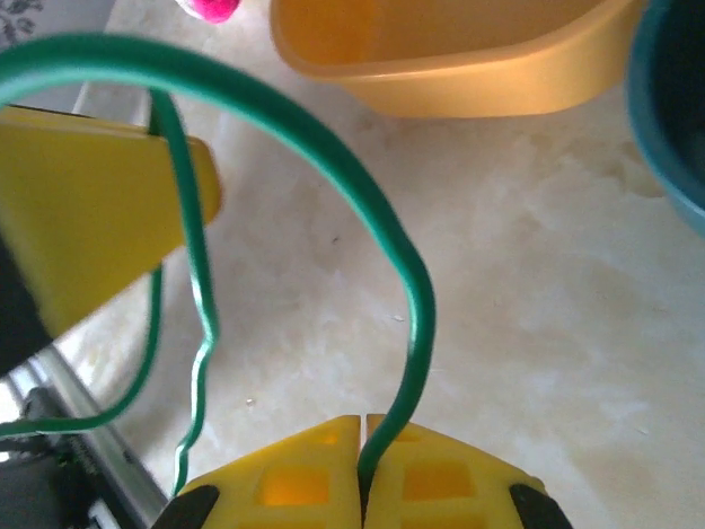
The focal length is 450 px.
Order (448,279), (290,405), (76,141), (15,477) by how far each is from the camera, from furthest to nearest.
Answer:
(15,477) > (290,405) > (448,279) > (76,141)

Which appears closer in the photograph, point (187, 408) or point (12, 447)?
point (187, 408)

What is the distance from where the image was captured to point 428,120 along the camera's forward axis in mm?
227

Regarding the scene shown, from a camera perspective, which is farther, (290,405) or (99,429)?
(99,429)

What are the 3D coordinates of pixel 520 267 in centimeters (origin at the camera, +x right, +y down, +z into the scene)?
(7.1, 0.1, 18.8)

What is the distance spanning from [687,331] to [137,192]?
176mm

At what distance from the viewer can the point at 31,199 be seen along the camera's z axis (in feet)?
0.216

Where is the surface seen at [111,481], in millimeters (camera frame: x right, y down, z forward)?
(-173, 155, 313)

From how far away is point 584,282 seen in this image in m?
0.173

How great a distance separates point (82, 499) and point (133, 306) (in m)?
0.142

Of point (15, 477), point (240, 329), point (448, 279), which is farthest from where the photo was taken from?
point (15, 477)

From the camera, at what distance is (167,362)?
0.992 ft

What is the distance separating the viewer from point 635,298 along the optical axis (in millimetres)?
163

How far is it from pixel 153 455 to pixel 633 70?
32.7cm

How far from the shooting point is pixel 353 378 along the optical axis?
8.74 inches

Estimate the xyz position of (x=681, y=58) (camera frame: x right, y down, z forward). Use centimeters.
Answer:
(10.3, -6.5, 13.8)

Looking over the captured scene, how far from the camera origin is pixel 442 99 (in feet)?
0.607

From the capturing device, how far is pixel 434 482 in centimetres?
7.1

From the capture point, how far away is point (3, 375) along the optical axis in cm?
7.2

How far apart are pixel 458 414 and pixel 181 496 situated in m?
0.151

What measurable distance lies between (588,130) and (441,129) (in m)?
0.067

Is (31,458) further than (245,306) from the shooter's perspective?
Yes

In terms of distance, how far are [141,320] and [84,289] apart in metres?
0.281
